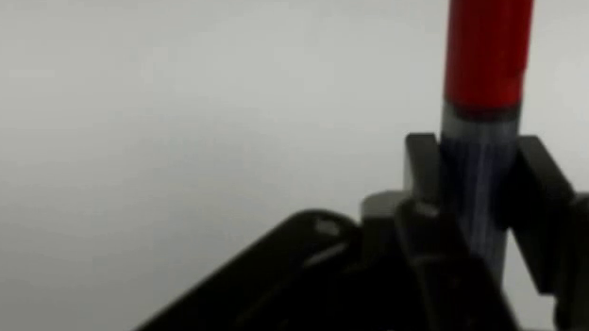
Give me the depth of point (495, 249).
Options: 16.2 cm | 28.7 cm | 50.8 cm
Answer: 16.2 cm
Estimate the camera's range to point (145, 240).
Options: 8.1 cm | 31.0 cm | 60.7 cm | 15.8 cm
Answer: 31.0 cm
Is point (8, 44) farther from the camera than point (500, 260), or is it the other way around?
Options: point (8, 44) | point (500, 260)
Answer: point (8, 44)
Depth estimate for point (297, 92), please.
Options: 7.0 cm | 32.2 cm | 15.0 cm
Answer: 32.2 cm
How far is point (346, 47) from me, looking through this camera?
Options: 32.7 cm | 8.2 cm | 20.6 cm | 13.0 cm
Answer: 32.7 cm
How far is point (546, 191) from where the picture was taken?
Options: 21.6 cm | 13.5 cm
Answer: 13.5 cm
